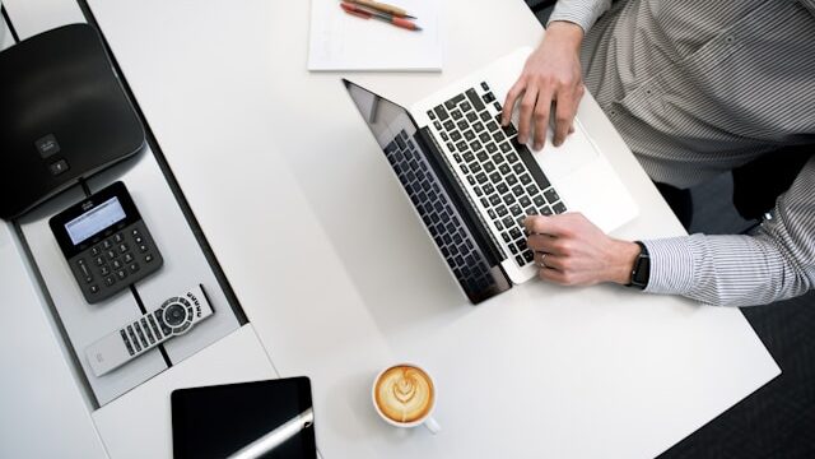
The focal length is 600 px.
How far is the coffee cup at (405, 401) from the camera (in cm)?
78.4
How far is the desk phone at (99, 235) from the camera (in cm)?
87.9
